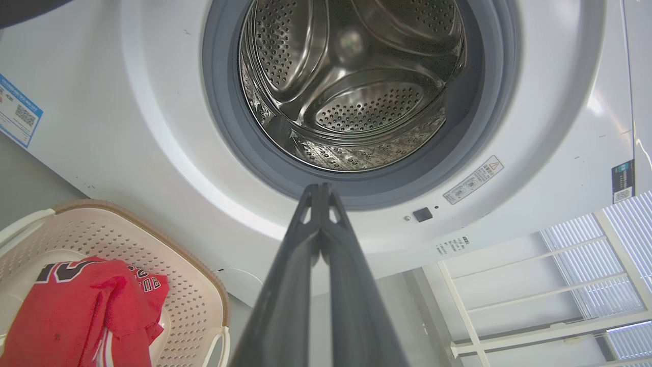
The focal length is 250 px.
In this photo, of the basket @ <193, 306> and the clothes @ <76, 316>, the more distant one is the basket.
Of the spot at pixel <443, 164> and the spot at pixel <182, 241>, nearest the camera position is the spot at pixel <443, 164>.
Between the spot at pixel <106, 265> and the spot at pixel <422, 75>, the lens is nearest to the spot at pixel <106, 265>.
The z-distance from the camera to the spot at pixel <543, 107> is 10.5 inches.
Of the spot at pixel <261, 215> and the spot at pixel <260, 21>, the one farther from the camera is the spot at pixel <260, 21>.
